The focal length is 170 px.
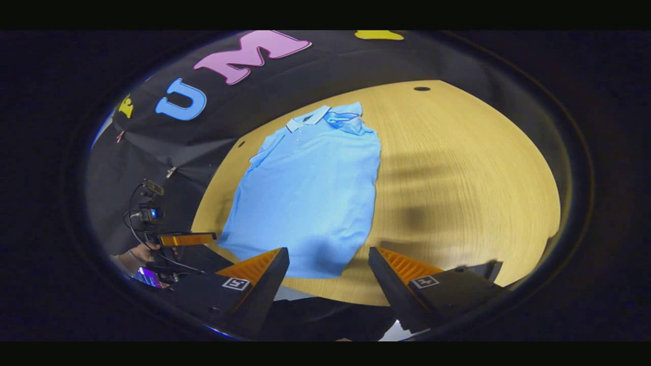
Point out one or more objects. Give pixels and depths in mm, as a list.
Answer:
- table [457,178]: 192 mm
- shirt [310,193]: 315 mm

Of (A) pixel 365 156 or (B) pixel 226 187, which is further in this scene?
(B) pixel 226 187

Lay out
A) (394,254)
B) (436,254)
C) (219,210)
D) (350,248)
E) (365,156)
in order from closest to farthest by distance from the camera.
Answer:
(394,254)
(436,254)
(350,248)
(365,156)
(219,210)

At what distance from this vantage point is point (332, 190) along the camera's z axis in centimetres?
29.2

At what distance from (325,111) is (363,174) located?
311 millimetres

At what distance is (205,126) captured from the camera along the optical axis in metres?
0.62

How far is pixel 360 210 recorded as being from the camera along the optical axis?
0.810 ft

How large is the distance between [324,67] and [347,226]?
1.955 feet

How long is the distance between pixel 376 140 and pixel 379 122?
0.242 feet

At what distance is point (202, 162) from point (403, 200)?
101.0 centimetres

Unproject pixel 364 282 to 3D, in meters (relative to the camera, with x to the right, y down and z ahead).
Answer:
(0.053, 0.148, 0.183)

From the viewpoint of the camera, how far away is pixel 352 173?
29.4 centimetres

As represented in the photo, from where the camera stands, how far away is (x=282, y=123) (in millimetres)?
622

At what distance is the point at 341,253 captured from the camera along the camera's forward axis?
0.22m

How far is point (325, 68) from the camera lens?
44.6cm

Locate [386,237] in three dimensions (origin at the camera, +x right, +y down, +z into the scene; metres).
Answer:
(0.084, 0.080, 0.208)

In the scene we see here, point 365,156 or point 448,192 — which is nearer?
point 448,192

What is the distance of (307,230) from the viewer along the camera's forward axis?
27.1 cm
